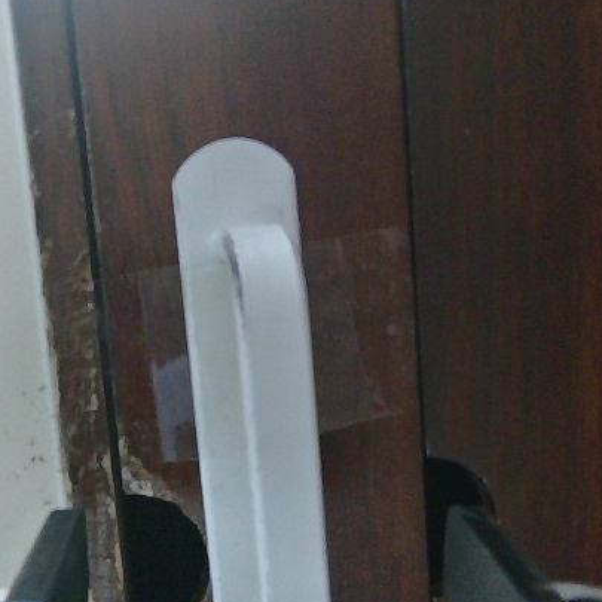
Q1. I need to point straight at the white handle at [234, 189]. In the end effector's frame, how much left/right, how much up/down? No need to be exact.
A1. Left: 1 centimeter / up: 7 centimeters.

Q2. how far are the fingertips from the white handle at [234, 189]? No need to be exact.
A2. About 8 centimeters.

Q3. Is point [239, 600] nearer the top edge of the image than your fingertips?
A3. No.

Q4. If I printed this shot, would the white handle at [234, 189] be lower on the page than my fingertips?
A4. No.

